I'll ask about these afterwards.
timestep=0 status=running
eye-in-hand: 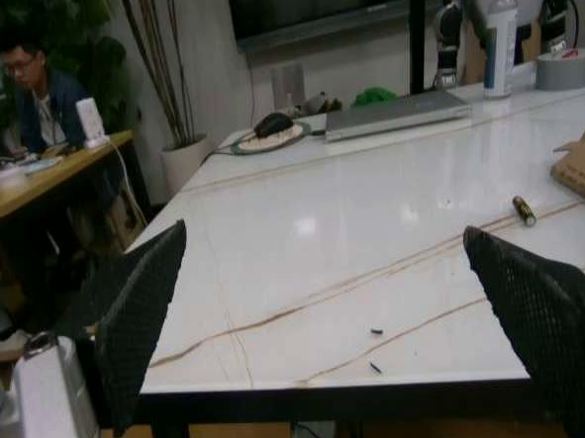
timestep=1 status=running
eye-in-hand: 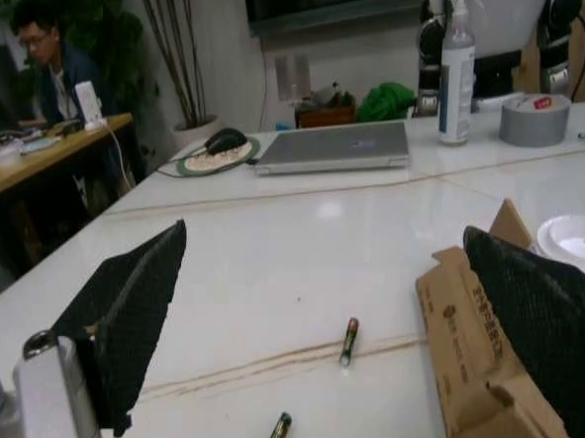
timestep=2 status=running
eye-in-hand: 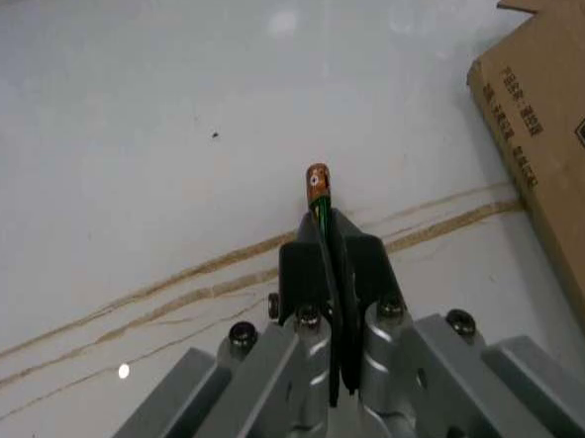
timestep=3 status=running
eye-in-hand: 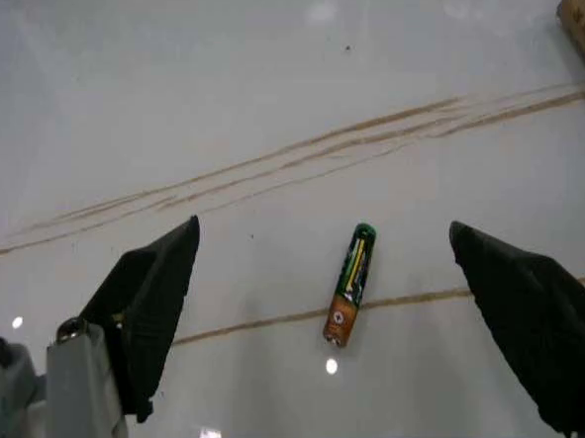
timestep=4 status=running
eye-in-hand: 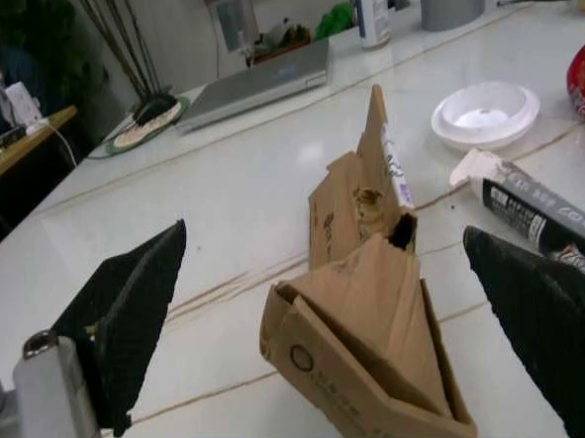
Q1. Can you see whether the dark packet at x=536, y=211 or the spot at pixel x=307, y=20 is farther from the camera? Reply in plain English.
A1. the spot at pixel x=307, y=20

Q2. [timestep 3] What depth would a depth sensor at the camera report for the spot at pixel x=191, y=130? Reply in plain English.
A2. Approximately 21.5 centimeters.

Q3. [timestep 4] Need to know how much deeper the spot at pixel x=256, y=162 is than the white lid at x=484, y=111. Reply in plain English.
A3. 11.1 centimeters more distance.

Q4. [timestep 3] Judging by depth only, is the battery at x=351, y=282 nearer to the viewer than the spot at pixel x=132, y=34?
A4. Yes.

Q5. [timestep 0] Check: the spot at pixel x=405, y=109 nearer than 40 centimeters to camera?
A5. No.

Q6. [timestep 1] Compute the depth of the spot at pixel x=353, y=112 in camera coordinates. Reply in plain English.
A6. It's roughly 222.0 centimeters from the lens.

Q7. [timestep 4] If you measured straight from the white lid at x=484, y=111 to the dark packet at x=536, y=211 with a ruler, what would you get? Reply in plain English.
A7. Around 16.3 centimeters.

